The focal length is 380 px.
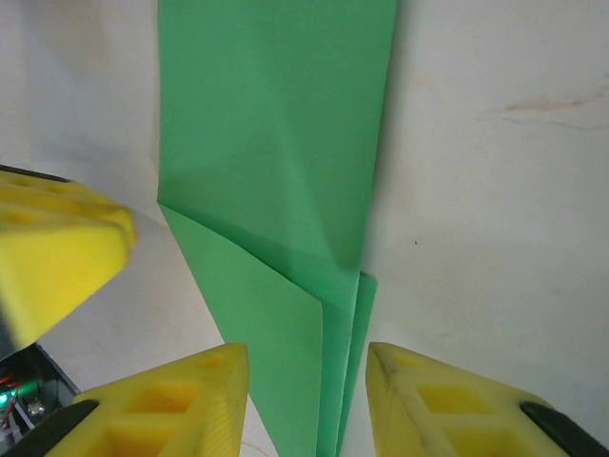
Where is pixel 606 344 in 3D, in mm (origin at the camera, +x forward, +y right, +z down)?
(76, 63, 24)

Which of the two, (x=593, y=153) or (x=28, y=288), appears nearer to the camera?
(x=593, y=153)

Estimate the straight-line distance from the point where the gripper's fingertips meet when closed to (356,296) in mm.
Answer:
26

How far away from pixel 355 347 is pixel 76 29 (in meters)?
0.20

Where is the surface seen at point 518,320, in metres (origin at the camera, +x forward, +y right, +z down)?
(0.086, 0.050, 0.021)

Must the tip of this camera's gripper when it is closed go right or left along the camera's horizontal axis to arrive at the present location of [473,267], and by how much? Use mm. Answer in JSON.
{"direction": "right", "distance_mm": 40}

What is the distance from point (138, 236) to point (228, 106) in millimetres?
90

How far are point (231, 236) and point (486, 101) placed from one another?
0.308 feet

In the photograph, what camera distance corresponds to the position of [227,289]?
0.476 ft

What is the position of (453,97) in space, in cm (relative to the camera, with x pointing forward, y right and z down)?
(8.6, 3.5, -3.0)

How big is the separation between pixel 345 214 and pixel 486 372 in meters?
0.05

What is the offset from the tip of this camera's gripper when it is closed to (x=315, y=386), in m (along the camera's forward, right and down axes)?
(0.031, 0.003, 0.019)

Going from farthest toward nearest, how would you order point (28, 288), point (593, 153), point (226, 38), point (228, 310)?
point (228, 310) → point (226, 38) → point (28, 288) → point (593, 153)

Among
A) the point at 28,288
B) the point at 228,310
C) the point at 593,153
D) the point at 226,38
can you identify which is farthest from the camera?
the point at 228,310

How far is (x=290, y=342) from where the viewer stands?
5.05 inches

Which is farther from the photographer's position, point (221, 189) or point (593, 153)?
point (221, 189)

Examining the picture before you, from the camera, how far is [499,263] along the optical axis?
3.39 inches

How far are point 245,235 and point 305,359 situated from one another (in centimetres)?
4.8

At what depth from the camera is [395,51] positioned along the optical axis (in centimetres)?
9.3

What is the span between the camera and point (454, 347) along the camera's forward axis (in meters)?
0.10

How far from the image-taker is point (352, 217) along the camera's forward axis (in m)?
0.11

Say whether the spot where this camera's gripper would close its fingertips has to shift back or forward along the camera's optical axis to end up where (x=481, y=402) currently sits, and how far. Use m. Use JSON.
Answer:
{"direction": "back", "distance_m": 0.028}

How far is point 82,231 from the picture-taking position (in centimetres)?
11.1

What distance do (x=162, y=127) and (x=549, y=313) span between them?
0.488 feet

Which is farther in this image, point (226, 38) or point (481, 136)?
point (226, 38)

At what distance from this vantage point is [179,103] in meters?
0.15

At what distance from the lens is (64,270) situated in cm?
10.8
